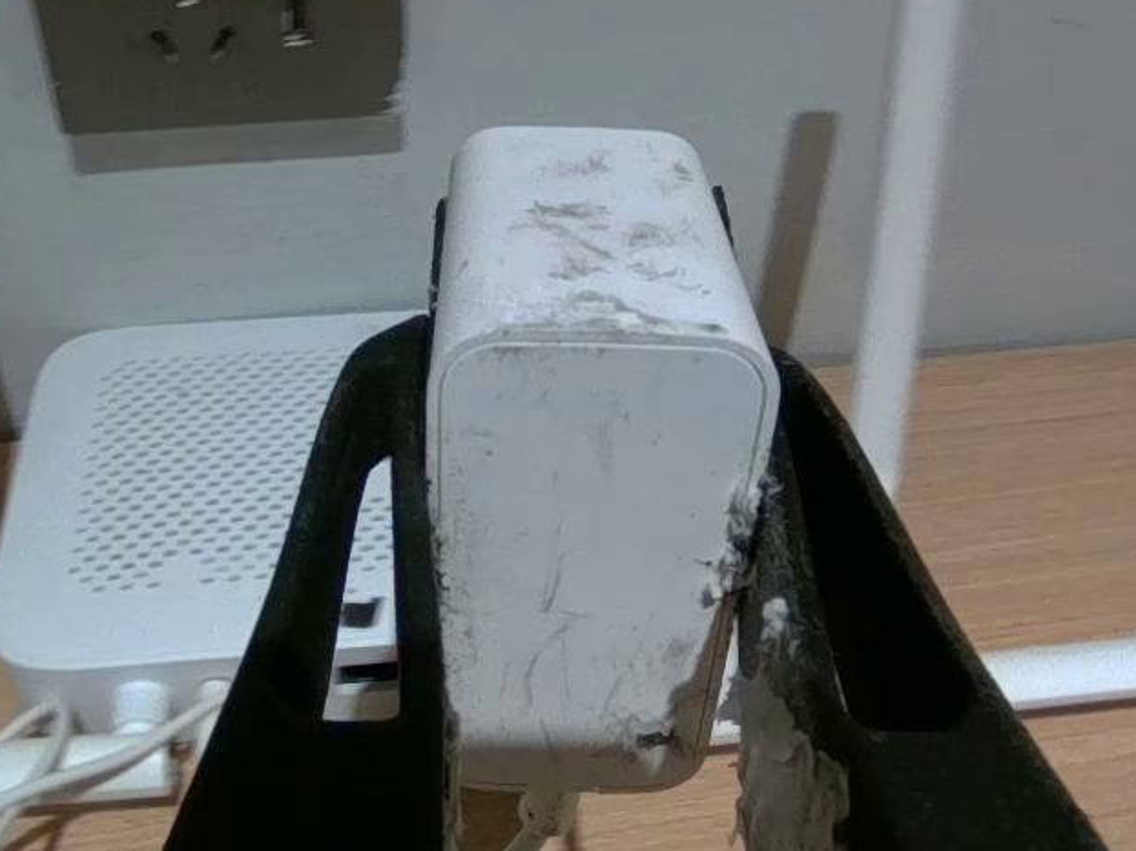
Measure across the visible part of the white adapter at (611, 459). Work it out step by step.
Real size ≈ 2.9 cm
Edge pixels: (429, 459), (766, 459)
Size in pixels = 766 − 429 = 337 px
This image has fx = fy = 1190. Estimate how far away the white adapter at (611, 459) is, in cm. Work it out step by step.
Distance from the camera = focal length × real size / size in pixels = 1190 × 2.9 / 337 = 10.2 cm
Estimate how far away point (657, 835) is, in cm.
26.6
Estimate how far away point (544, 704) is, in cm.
11.5
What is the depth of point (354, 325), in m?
0.34
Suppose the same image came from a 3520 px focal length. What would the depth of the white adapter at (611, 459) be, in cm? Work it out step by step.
Distance from the camera = focal length × real size / size in pixels = 3520 × 2.9 / 337 = 30.3 cm
